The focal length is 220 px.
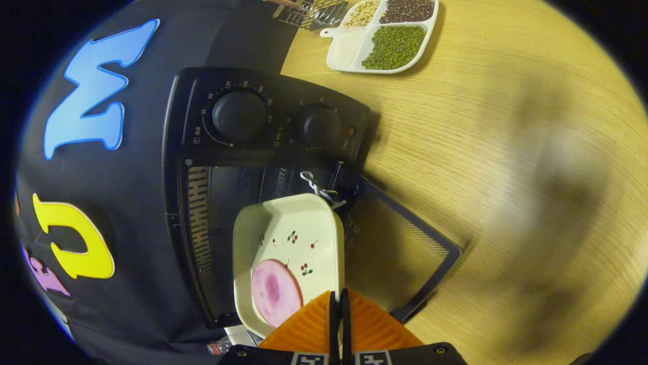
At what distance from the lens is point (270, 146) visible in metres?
0.170

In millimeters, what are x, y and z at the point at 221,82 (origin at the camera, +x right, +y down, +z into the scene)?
(-70, -79, 123)

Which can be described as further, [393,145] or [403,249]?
[393,145]

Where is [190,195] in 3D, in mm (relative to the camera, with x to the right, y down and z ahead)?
(-108, 9, 152)

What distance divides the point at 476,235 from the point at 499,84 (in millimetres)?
138

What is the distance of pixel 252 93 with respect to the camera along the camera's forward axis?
0.454 ft

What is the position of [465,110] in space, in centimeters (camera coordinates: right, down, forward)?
(11.2, -7.0, 14.1)

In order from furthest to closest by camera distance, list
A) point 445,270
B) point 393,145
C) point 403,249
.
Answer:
1. point 393,145
2. point 403,249
3. point 445,270

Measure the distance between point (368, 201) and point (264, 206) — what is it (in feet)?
0.333

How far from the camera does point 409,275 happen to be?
0.141 meters

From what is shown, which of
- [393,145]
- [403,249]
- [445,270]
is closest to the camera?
[445,270]

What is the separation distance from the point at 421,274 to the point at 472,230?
0.181 ft

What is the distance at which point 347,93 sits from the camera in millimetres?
259

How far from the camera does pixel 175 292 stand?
1.800ft

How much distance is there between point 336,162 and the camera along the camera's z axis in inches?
8.69

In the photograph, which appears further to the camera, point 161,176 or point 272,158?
point 272,158

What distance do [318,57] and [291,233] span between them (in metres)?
0.325

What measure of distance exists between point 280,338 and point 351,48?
0.325 meters

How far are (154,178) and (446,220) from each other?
22.65 inches

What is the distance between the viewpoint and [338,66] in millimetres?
252

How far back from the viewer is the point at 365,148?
9.20 inches

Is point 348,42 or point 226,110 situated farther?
point 348,42

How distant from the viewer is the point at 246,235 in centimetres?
22.4
